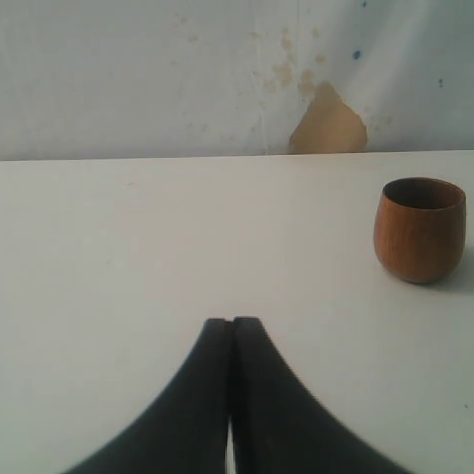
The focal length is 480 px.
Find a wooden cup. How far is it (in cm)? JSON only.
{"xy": [421, 214], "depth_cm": 38.1}
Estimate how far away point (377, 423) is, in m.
0.305
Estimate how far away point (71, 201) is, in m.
0.632
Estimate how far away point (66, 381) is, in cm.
35.7
